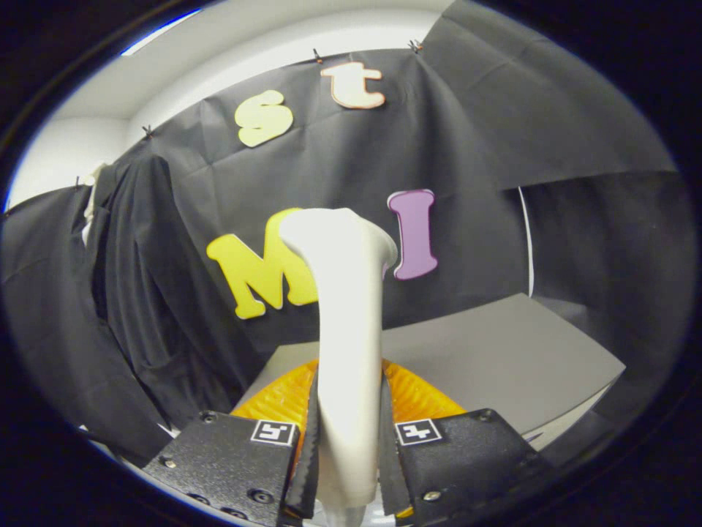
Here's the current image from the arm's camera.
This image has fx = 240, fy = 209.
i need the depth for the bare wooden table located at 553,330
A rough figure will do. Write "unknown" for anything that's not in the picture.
unknown
